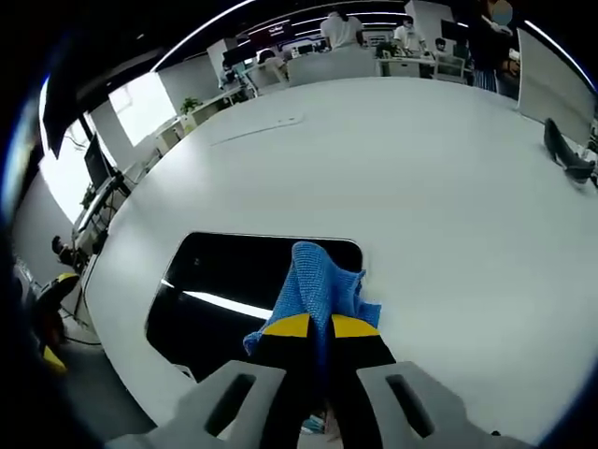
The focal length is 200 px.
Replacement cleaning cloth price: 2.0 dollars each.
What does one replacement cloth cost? 2.0 dollars
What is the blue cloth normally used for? It is normally used for wiping and cleaning surfaces.
How far from the blue cloth located at <320, 286> is the point at <457, 302>? 11.0 cm.
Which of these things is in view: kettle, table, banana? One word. Table
Find the distance between the blue cloth located at <320, 286> and the camera. 11.6 cm.
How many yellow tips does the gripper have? The gripper has two yellow tips.
Which one is more distant from the lens: the point at <388, 289> or the point at <170, 103>? The point at <170, 103>.
